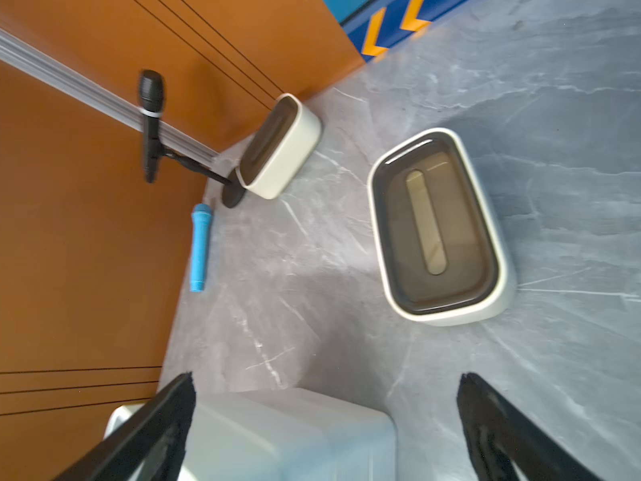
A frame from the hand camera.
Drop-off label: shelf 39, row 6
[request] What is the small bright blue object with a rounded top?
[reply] It looks like a blue toy microphone.
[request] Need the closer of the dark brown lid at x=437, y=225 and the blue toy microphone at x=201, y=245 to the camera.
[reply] the dark brown lid
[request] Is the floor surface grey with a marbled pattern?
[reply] Yes, it is.
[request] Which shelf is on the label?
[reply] Shelf 39
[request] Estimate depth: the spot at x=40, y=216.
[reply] 25in
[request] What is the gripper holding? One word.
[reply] Nothing
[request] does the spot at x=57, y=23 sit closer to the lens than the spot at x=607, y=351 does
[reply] nope
